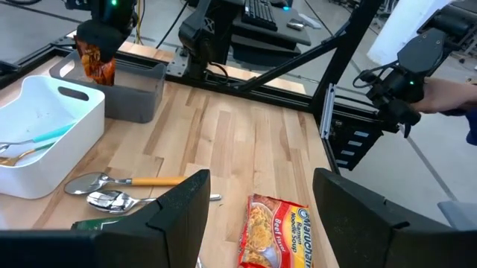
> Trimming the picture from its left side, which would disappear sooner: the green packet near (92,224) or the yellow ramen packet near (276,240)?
The green packet
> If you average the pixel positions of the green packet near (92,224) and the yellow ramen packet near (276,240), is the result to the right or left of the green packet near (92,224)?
Right
